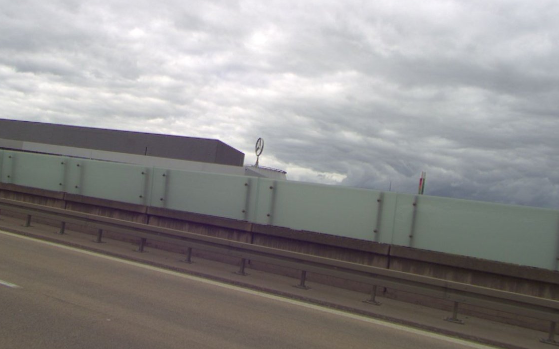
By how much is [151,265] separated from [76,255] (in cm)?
158

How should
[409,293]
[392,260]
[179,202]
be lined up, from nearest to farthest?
[409,293] < [392,260] < [179,202]

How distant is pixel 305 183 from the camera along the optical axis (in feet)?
35.7

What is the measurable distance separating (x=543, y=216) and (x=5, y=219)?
13.2 m

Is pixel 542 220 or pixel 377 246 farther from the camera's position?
pixel 377 246

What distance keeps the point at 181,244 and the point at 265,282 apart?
2047 mm

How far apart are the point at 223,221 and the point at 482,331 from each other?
5.65 m

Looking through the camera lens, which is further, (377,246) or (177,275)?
(377,246)

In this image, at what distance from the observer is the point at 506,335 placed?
321 inches

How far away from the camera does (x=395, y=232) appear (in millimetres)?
10146

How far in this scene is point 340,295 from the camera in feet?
31.3

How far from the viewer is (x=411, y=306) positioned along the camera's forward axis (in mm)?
9455

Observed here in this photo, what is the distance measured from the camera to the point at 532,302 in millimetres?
7948

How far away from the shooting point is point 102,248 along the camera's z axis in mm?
10694

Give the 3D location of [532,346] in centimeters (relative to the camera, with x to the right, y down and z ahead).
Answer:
(359, 240, 765)

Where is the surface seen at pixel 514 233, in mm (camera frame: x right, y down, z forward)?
(4070, 1028, 9381)

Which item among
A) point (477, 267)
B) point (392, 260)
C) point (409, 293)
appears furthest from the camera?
point (392, 260)

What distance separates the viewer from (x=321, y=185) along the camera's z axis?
418 inches

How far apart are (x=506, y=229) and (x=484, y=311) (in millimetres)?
1475

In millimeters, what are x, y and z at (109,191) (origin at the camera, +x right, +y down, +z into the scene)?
(-4677, 426, 12981)

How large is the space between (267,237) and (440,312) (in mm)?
3752

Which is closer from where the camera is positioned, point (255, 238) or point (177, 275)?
point (177, 275)

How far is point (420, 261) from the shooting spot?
32.3 ft
